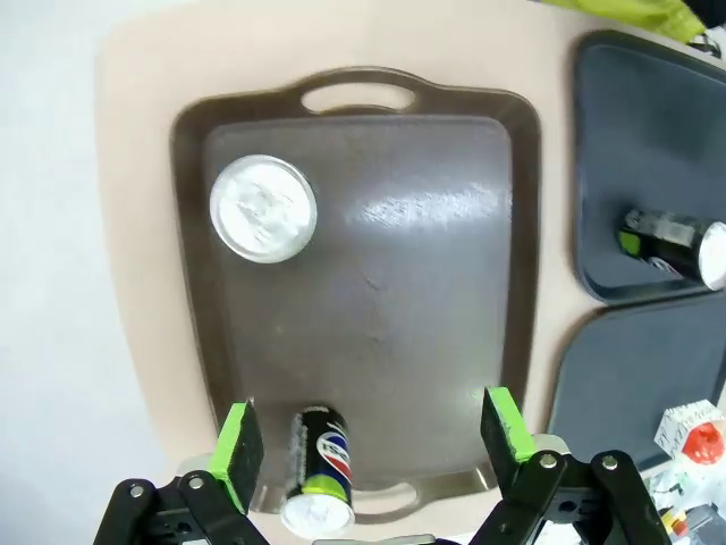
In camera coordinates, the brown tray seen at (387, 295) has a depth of 34 cm.
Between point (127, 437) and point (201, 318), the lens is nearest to point (201, 318).
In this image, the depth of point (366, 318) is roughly 34 cm.
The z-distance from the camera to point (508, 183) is 32 cm.
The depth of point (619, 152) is 32 cm.
